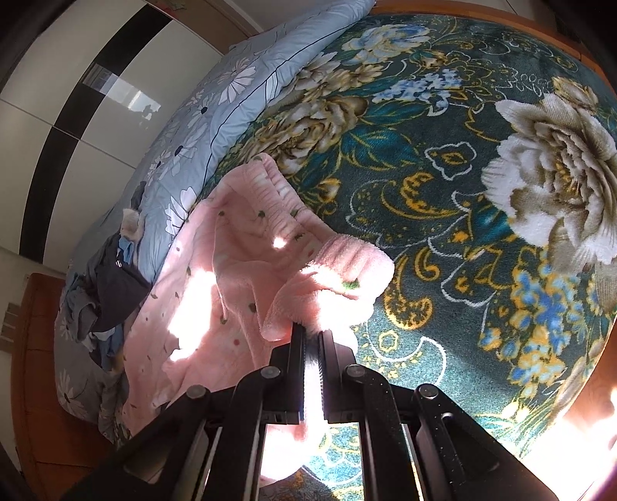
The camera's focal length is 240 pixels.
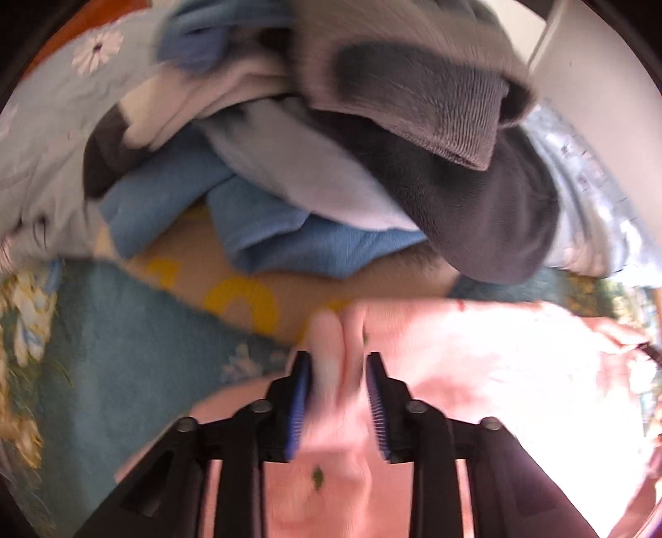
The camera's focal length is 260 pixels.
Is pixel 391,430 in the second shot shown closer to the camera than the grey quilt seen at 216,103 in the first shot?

yes

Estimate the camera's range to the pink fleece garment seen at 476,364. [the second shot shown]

approx. 0.162 m

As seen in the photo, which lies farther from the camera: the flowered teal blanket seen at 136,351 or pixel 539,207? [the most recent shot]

the flowered teal blanket seen at 136,351

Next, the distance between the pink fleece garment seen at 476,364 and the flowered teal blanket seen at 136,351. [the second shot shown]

approx. 0.276 m

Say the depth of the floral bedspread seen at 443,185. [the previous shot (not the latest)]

approx. 0.185 m

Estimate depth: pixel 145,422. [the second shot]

approx. 0.144 m

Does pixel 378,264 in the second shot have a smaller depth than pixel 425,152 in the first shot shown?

yes

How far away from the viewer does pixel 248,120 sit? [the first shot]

approx. 0.398 m

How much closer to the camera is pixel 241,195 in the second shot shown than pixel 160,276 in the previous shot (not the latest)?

0.293 m

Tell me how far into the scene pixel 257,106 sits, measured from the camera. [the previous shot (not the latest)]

approx. 0.387 m

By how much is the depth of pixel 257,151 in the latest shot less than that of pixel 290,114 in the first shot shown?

0.241 m

